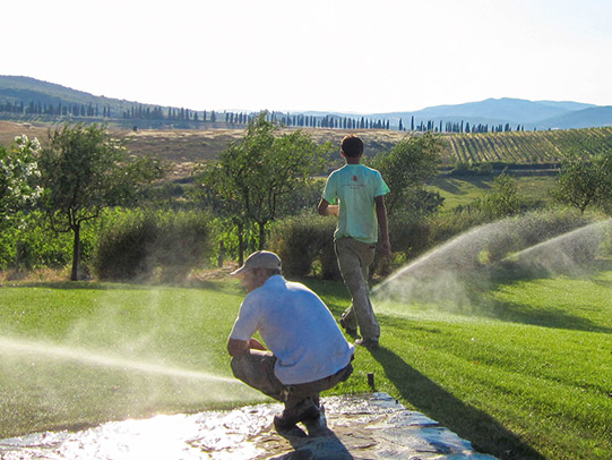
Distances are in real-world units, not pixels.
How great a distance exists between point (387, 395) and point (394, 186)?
2273 centimetres

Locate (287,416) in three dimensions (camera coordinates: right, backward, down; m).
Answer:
(-0.15, -5.41, 1.59)

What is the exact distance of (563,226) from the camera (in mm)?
33206

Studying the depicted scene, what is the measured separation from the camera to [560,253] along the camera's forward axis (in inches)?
1232

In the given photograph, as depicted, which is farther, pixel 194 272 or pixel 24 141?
pixel 194 272

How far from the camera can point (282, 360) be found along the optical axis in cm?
509

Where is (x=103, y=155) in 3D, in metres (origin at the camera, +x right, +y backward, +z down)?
(-6.89, -21.79, -2.52)

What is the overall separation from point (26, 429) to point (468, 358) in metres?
5.57

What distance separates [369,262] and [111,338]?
3.87 metres

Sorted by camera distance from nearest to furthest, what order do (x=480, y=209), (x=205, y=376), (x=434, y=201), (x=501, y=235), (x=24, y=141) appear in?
1. (x=205, y=376)
2. (x=24, y=141)
3. (x=501, y=235)
4. (x=480, y=209)
5. (x=434, y=201)

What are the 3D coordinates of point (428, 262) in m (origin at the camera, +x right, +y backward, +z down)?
(5.54, -28.77, 1.46)

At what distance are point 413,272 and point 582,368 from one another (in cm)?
1957

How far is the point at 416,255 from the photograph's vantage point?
28.7 m

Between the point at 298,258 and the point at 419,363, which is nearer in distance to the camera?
the point at 419,363

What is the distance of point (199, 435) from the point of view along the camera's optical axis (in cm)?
552

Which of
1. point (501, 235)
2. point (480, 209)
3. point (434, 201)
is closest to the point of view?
point (501, 235)

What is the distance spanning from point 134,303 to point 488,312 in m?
11.0

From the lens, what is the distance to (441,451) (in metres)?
5.24

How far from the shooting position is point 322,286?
909 inches

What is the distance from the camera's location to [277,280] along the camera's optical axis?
16.5 ft

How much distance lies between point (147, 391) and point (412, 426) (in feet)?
9.00

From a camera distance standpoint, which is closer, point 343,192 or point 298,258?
point 343,192

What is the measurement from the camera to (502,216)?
3530cm
